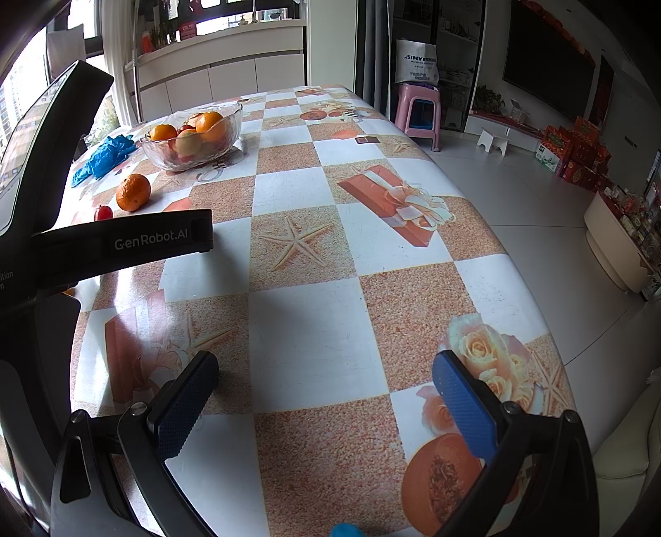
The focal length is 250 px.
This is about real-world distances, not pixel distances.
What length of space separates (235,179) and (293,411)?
20.0cm

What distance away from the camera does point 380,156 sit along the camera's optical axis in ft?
0.73

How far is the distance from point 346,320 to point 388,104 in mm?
1609

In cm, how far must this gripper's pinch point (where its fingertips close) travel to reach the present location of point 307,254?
5.9

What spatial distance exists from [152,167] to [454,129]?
2.28m

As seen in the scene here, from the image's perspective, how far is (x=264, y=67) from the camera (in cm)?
104.2

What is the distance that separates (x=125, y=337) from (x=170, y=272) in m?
0.05

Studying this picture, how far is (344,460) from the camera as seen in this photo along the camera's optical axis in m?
0.09

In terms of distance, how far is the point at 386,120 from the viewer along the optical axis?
30.5 centimetres

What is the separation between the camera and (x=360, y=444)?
0.09 m

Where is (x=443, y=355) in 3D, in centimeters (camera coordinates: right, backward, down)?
(5.2, -9.8, 3.2)

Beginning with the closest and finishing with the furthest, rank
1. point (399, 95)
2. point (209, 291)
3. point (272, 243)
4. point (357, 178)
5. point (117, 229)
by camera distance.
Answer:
1. point (117, 229)
2. point (209, 291)
3. point (272, 243)
4. point (357, 178)
5. point (399, 95)

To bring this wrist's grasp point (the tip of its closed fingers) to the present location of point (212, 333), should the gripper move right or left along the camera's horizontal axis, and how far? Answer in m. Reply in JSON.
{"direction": "left", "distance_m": 0.059}

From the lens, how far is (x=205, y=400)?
0.09 m

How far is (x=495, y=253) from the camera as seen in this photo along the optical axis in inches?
5.83

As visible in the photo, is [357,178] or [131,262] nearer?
[131,262]

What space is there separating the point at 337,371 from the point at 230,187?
0.591 feet

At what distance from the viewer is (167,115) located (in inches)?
43.86

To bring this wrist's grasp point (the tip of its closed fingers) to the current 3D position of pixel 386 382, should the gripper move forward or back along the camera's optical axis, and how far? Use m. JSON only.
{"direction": "back", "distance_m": 0.025}

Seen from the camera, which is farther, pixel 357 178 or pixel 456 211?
pixel 357 178

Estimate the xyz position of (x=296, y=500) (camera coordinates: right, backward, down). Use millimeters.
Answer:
(-11, -74, 88)

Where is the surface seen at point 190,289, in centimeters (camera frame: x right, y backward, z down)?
(-8.1, -13.8, 0.4)

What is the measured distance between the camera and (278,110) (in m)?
0.35

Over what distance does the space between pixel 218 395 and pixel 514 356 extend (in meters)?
0.15

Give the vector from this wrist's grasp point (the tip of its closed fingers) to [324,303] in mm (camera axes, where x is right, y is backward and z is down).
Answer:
(-1, -2, -26)

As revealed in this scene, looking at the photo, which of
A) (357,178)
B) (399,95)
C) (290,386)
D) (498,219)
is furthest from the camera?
(399,95)

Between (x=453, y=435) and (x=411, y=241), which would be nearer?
(x=453, y=435)
